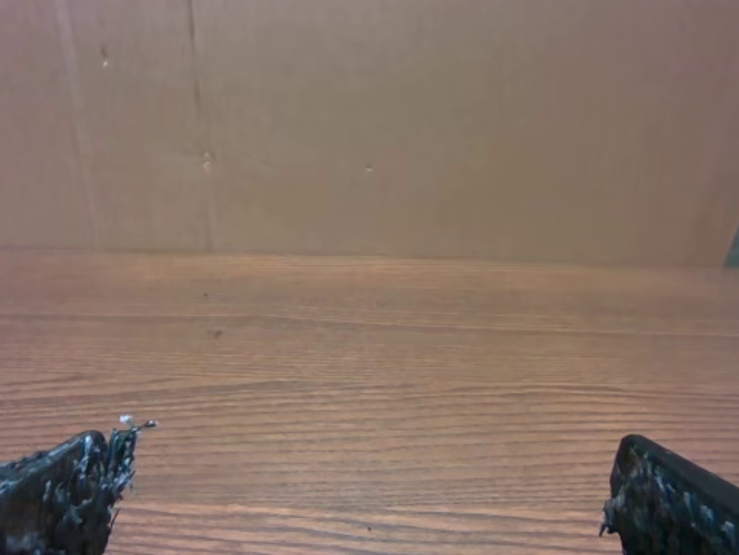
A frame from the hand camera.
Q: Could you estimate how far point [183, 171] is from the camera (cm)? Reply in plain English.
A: The range from the camera to point [183, 171] is 59.3 cm.
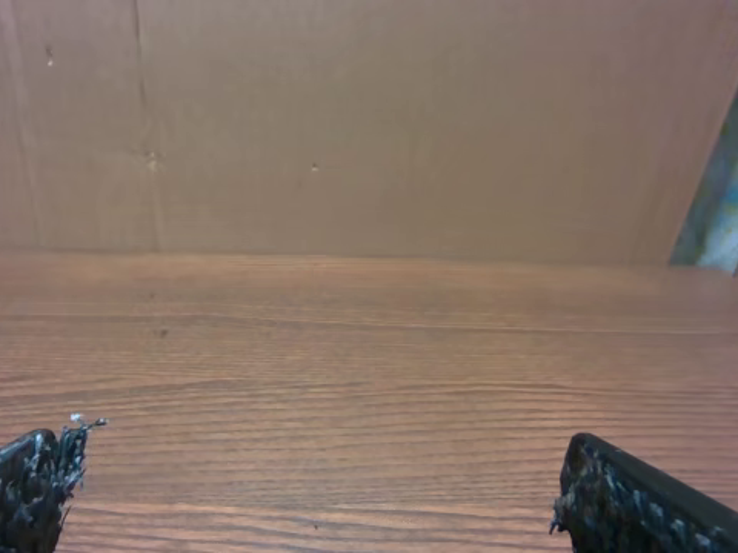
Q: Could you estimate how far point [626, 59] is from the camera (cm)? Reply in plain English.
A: The range from the camera to point [626, 59] is 57.5 cm.
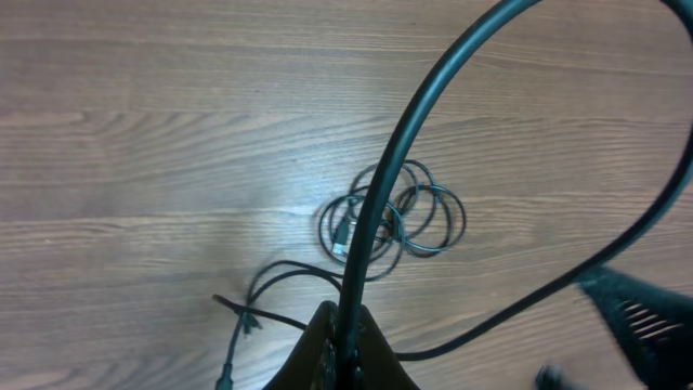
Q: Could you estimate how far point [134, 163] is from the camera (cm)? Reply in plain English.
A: The range from the camera to point [134, 163] is 41.0 cm.
